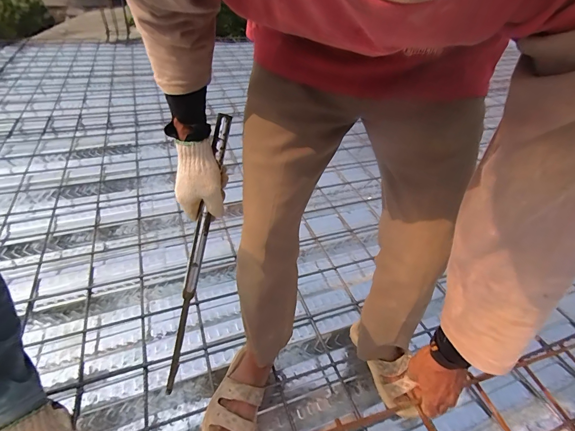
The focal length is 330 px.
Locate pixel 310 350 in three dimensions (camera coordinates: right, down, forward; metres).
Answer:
(0.066, 0.395, 0.963)

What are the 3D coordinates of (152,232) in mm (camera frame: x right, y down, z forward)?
(-545, 68, 1320)

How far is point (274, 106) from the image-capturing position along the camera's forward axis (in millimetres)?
506

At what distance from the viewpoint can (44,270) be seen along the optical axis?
3.681 feet

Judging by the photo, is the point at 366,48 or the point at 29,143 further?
the point at 29,143

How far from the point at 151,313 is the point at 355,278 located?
72.8cm

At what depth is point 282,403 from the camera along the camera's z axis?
827 millimetres

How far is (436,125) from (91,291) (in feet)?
3.50

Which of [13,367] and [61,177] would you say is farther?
[61,177]

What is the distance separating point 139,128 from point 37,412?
2.00 m

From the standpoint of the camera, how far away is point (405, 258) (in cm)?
55.5

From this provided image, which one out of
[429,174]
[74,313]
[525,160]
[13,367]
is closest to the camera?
[525,160]

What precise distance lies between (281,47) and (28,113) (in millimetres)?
2308

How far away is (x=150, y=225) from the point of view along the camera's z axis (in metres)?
1.33

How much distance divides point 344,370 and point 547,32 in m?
0.94

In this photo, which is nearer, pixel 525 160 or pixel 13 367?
pixel 525 160

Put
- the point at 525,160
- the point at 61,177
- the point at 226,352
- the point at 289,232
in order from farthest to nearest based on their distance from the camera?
the point at 61,177 → the point at 226,352 → the point at 289,232 → the point at 525,160

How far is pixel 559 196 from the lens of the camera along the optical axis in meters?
0.25

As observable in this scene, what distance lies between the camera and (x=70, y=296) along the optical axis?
1.02 metres

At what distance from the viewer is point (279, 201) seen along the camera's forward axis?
21.49 inches

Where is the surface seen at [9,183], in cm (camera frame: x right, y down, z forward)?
(-123.3, -14.2, 145.4)

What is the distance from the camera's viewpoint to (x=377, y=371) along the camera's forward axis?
848mm

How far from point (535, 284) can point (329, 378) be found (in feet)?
2.42
